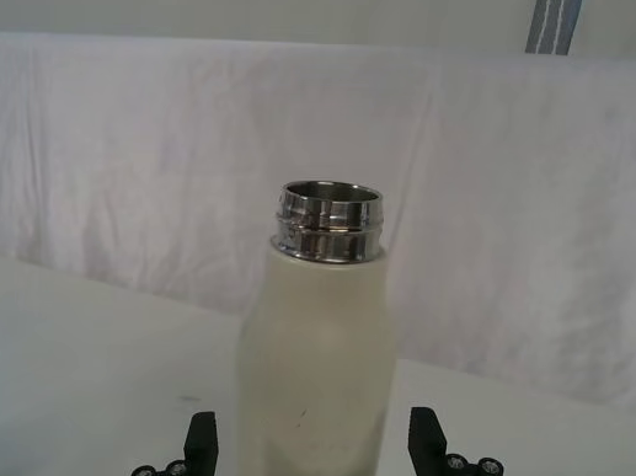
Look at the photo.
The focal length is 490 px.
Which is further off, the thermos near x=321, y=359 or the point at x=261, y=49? the point at x=261, y=49
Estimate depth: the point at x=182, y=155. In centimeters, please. 61.4 cm
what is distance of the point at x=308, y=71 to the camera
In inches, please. 21.2 in
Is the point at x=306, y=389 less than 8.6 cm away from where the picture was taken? no
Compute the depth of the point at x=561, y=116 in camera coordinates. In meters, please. 0.474 m
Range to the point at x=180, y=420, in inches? 15.1 in
